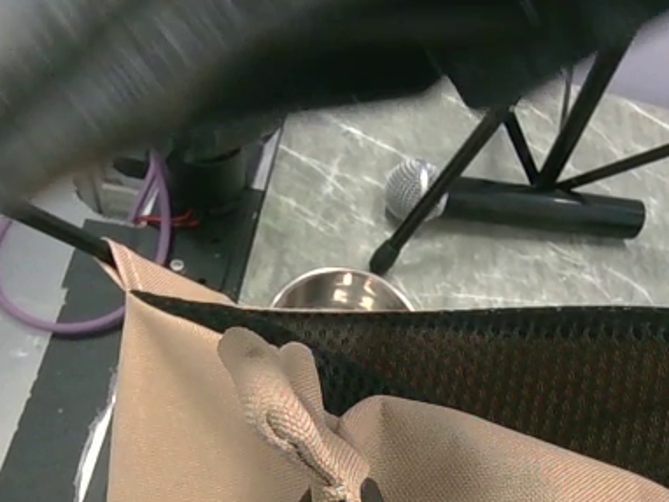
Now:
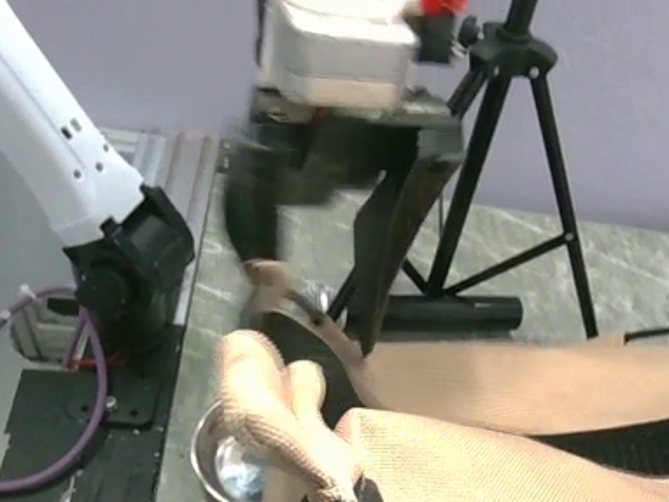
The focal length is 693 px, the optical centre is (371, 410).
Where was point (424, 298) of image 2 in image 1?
[534, 190]
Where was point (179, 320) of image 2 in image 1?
[259, 185]
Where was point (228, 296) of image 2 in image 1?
[315, 164]
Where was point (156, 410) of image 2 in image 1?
[226, 281]
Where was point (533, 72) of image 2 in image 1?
out of view
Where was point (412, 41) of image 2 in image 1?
out of view
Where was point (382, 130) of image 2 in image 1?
out of view
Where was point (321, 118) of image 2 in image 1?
out of view
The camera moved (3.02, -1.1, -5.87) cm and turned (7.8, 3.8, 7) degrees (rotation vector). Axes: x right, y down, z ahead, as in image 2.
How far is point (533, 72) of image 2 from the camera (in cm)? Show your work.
In image 1: out of view, so can't triangulate
Estimated depth ≈ 51.6 cm
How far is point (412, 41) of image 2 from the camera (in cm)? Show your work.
In image 1: out of view, so can't triangulate
Estimated depth ≈ 21.6 cm
